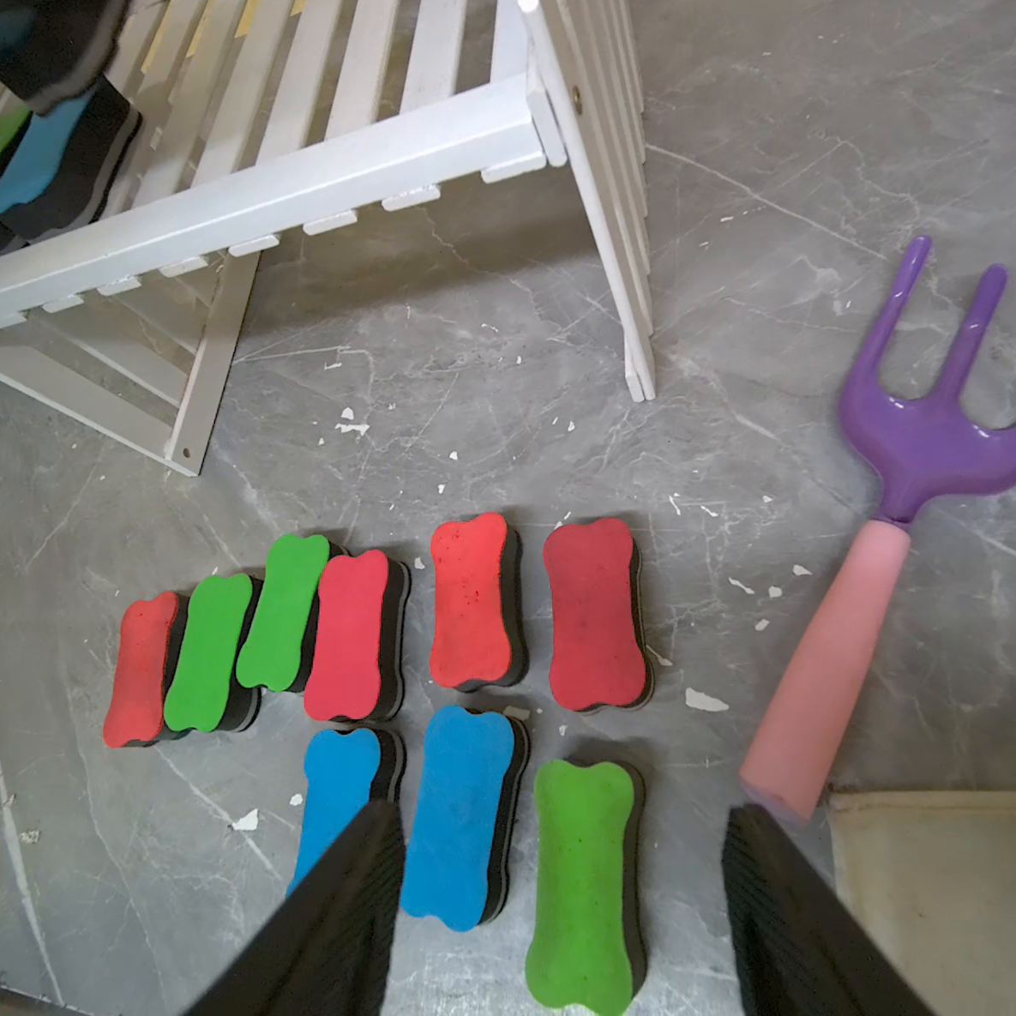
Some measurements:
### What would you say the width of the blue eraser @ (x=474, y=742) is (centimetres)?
4 cm

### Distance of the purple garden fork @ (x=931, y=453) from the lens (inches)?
9 in

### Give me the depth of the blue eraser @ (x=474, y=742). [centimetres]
23 cm

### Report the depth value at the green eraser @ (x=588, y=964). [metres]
0.19 m

